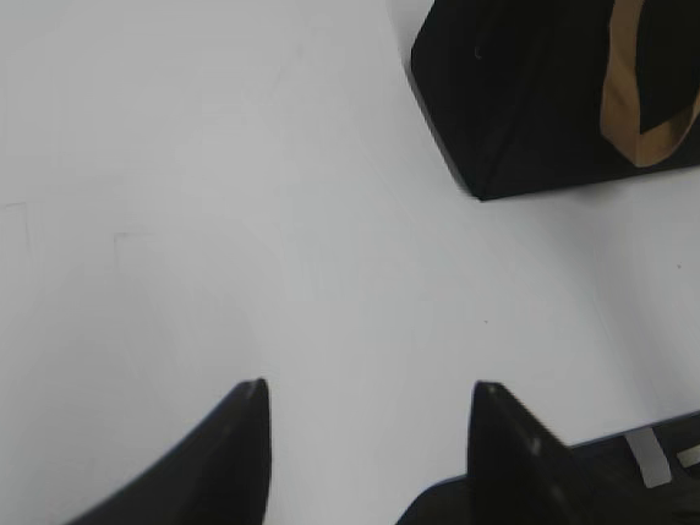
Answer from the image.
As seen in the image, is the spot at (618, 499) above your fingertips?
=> No.
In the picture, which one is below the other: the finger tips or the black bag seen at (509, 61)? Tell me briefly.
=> In the picture, the finger tips are below the black bag seen at (509, 61).
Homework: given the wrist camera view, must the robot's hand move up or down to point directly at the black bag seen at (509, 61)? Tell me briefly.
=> Should be up.
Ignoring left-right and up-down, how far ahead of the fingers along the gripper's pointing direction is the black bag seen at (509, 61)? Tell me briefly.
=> About 25.2 cm, forward only.
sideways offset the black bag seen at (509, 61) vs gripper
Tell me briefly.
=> Probably 7.8 cm right.
